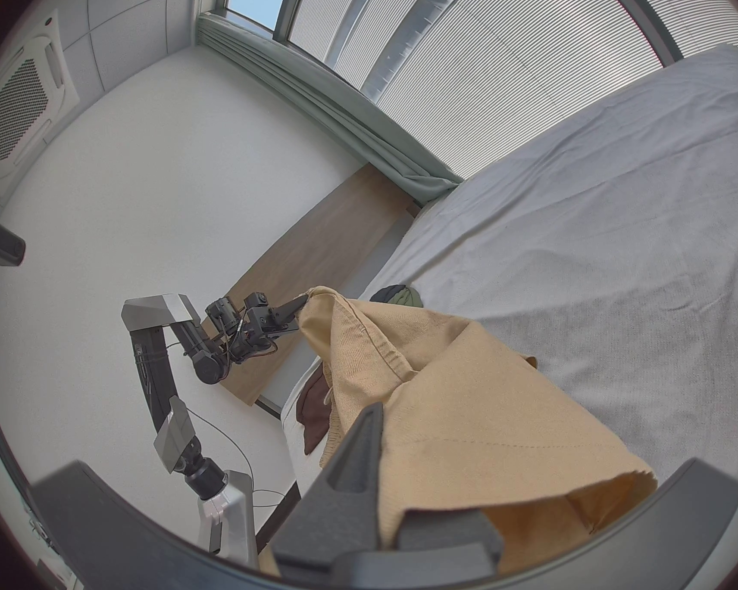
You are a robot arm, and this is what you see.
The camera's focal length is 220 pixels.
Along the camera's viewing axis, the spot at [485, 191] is 72.1 centimeters out.
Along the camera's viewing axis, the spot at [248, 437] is 84.7 centimeters out.
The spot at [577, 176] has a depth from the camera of 32.3 centimeters.
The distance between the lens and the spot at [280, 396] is 95.3 centimeters.
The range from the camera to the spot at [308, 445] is 49.0 centimeters.
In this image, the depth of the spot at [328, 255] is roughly 112.1 centimeters.
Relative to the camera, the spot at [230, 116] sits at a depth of 103.8 centimeters.
